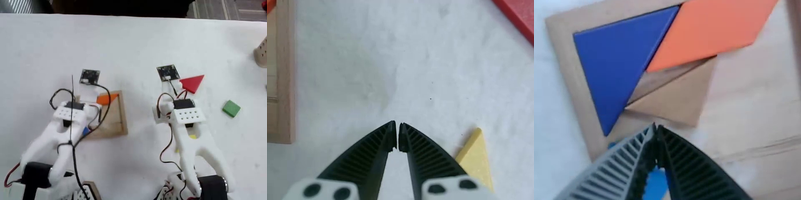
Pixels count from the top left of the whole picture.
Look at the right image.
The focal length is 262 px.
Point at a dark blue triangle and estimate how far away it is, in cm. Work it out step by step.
Position in the image: (618, 61)
Edge pixels: (575, 33), (643, 71)
Size in pixels = sqrt((643 - 575)**2 + (71 - 33)**2) = 78 px
Actual size ~ 3.5 cm
Depth = focal length * actual size / size in pixels = 262 * 3.5 / 78 = 11.8 cm
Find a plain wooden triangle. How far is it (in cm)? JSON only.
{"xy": [674, 98], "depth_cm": 12.5}
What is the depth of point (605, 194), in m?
0.09
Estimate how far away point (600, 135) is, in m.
0.13
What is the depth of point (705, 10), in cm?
11.6
